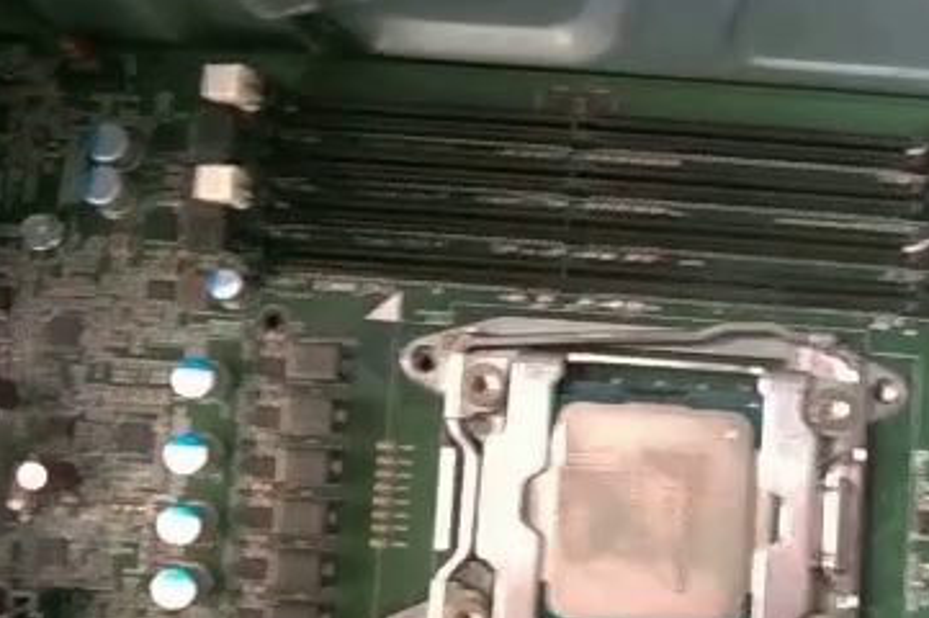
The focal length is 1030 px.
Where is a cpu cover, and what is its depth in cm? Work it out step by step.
Position in the image: (474, 511)
Edge pixels: (437, 504), (859, 528)
Size in pixels = √((859 - 437)² + (528 - 504)²) = 423 px
Physical size ≈ 8.3 cm
Depth = focal length · physical size / size in pixels = 1030 · 8.3 / 423 = 20.2 cm
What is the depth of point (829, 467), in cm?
20.2
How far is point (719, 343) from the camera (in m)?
0.208
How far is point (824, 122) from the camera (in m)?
0.212
